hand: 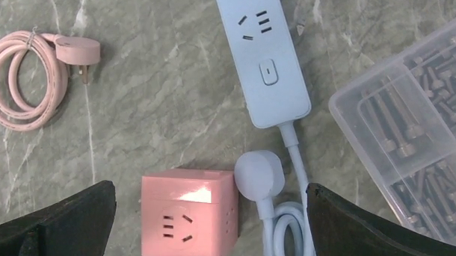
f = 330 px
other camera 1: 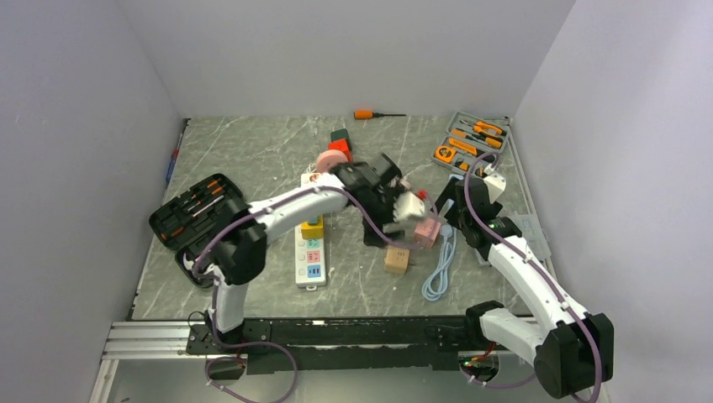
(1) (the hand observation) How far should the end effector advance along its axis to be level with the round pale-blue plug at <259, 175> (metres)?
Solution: 0.050 m
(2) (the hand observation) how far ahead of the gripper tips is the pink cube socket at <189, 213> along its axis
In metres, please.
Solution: 0.026 m
